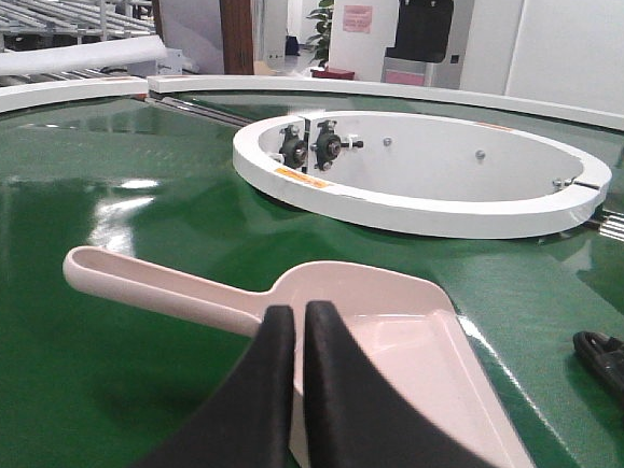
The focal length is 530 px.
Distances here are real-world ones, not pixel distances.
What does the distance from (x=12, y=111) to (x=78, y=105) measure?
0.450 feet

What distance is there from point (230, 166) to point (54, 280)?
0.399 meters

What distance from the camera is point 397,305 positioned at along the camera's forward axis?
454mm

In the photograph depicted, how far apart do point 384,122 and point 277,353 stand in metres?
1.107

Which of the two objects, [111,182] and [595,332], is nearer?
[595,332]

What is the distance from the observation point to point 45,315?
16.56 inches

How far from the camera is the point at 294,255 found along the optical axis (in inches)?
22.18

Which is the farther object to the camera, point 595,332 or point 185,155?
point 185,155

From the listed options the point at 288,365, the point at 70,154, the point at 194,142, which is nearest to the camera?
the point at 288,365

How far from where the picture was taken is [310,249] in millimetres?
580

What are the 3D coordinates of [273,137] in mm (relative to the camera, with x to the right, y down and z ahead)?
(-71, -177, 957)

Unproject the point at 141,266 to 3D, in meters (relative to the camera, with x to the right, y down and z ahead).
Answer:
(-0.105, 0.020, 0.328)

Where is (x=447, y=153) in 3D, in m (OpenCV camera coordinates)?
(0.294, -0.176, 1.155)

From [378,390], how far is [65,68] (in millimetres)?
1767

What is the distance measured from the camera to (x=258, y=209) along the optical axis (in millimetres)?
670

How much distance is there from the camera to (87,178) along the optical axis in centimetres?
72.4

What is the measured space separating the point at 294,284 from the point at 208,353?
82mm

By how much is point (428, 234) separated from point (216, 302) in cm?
35.5

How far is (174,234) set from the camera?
587 mm

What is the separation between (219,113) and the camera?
122.7cm

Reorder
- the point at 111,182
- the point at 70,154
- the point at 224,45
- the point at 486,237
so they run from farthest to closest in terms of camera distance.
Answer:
the point at 224,45 > the point at 70,154 > the point at 111,182 > the point at 486,237

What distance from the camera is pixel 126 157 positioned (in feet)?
2.707

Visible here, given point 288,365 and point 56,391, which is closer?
point 288,365
